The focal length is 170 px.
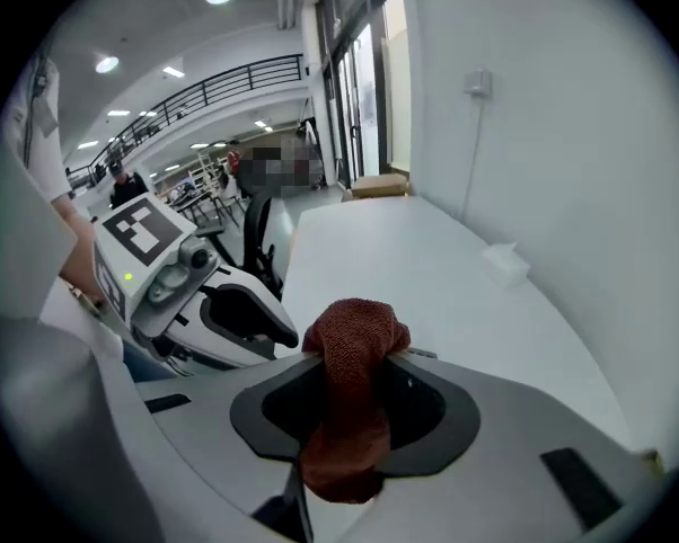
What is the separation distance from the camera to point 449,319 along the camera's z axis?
0.868ft

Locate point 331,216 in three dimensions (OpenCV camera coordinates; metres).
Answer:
(-0.036, -0.221, 0.672)

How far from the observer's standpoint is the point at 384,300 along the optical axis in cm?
32.2

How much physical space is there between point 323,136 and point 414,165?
143.24 inches

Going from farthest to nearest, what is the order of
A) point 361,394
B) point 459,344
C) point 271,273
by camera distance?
point 271,273 > point 459,344 > point 361,394

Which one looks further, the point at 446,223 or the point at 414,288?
the point at 446,223

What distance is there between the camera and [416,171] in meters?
0.732

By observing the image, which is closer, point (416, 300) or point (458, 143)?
point (416, 300)

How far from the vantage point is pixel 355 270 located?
1.312ft

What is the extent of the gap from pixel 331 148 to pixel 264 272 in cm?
385.4

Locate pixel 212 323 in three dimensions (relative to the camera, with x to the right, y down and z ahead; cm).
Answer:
(-10.3, 4.2, 11.9)

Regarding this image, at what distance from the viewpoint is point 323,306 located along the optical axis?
33.3cm

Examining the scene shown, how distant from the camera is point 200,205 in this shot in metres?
3.489

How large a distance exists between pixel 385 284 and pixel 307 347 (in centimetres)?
27.8

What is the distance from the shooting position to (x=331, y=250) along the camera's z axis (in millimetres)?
483

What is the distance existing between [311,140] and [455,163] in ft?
12.589

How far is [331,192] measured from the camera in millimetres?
3543
